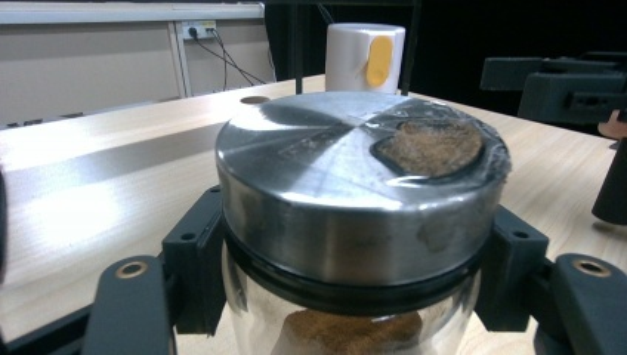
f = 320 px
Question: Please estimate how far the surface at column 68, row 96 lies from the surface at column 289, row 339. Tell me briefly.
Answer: roughly 1735 mm

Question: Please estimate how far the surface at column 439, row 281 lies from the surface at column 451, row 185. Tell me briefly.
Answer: roughly 19 mm

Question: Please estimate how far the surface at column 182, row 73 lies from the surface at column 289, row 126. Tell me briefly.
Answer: roughly 1763 mm

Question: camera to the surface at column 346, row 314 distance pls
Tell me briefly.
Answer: 61 mm.

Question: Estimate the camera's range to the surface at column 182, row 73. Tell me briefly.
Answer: 1631 mm or so.

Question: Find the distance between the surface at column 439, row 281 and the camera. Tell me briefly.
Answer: It's 62 mm away.

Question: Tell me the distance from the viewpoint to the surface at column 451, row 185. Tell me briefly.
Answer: Maybe 58 mm.

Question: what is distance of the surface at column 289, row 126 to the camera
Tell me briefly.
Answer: Roughly 81 mm from the viewpoint.

